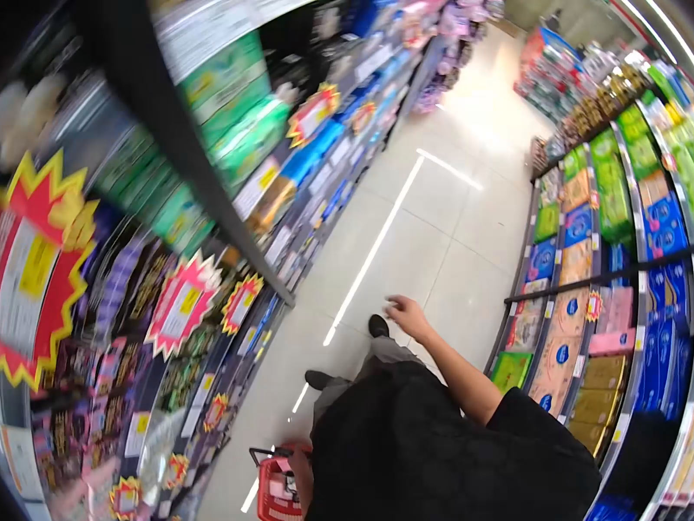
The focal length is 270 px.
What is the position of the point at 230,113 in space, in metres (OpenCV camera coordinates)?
(-0.129, -0.163, 0.243)

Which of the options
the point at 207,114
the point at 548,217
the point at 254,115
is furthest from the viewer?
the point at 548,217

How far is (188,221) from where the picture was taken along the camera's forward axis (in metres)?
0.261

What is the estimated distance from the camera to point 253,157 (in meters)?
0.293

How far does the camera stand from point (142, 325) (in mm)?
240

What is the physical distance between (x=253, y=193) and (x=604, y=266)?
1484 mm

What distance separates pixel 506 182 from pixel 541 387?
1.489m

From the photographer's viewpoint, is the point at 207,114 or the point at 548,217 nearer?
the point at 207,114

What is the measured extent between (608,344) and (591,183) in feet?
3.238

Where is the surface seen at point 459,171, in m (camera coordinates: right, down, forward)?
(0.805, -0.656, 1.751)

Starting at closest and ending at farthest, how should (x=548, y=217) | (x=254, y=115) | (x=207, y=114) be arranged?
1. (x=207, y=114)
2. (x=254, y=115)
3. (x=548, y=217)

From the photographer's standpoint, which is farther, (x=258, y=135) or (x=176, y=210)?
(x=258, y=135)

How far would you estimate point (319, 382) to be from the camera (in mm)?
1262

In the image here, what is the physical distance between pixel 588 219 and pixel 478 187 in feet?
2.781

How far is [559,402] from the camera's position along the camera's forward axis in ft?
2.434

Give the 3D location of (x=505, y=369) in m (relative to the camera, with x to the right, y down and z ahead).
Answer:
(0.860, 0.584, 1.186)

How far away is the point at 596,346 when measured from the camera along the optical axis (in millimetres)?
707

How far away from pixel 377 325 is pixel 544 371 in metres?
0.900

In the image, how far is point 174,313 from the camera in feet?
0.959

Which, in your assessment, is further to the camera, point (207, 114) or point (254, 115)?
point (254, 115)

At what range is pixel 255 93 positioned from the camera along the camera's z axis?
0.259 metres

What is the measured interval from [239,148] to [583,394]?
129.4 centimetres

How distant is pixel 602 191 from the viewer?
3.046 ft
